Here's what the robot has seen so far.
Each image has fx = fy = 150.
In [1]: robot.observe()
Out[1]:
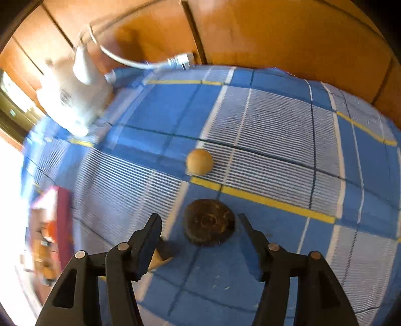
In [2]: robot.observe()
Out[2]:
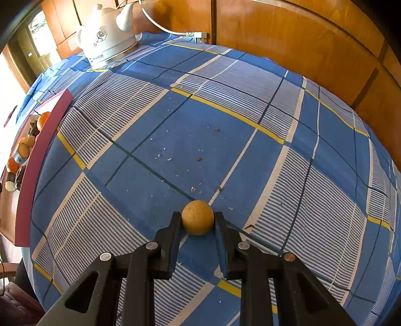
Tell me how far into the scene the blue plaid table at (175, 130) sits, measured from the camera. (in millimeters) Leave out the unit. 163
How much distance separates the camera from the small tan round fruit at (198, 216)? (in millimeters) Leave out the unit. 107
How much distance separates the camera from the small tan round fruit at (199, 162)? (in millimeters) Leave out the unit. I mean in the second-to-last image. 147
